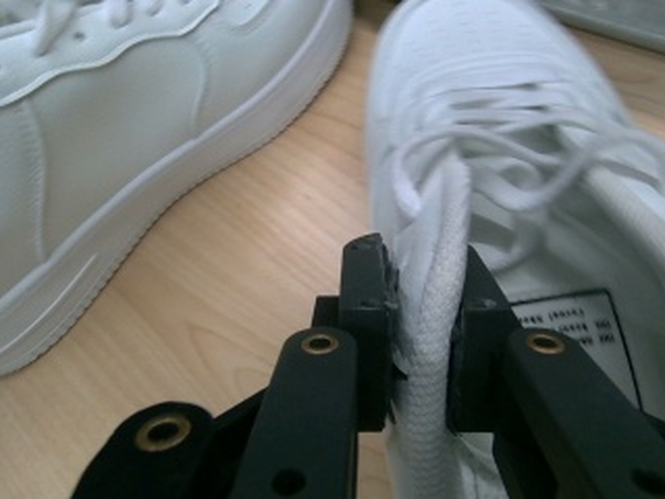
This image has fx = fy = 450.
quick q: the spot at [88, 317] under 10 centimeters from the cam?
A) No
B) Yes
A
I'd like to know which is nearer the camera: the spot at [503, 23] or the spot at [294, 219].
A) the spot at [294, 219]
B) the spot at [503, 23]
B
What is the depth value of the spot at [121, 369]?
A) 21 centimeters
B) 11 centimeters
A
